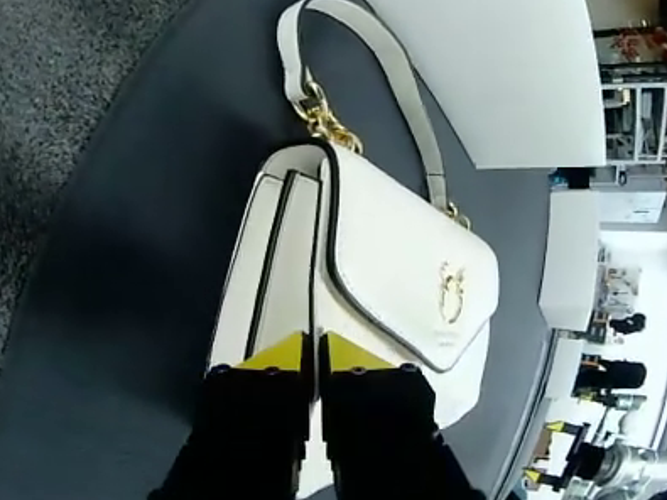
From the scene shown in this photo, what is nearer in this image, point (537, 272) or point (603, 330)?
point (537, 272)

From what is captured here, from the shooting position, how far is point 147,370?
130 millimetres

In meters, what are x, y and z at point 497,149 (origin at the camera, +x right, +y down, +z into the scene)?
(0.158, -0.092, 0.308)

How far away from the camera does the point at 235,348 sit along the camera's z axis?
132mm

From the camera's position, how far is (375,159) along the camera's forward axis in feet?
0.754

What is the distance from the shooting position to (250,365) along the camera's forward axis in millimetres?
96

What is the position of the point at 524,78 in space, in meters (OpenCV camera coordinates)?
(0.143, -0.121, 0.213)

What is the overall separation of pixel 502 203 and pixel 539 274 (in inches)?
16.48

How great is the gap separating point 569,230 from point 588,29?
2.554ft

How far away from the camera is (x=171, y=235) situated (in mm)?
135

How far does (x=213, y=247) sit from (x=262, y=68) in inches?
3.57

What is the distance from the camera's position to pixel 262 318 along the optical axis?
130mm

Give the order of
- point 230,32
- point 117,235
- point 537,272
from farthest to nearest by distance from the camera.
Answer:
point 537,272
point 230,32
point 117,235

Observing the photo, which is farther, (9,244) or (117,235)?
(117,235)

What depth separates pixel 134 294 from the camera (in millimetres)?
125

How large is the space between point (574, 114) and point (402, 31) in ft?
0.496

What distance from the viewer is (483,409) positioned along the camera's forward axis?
51.1 cm
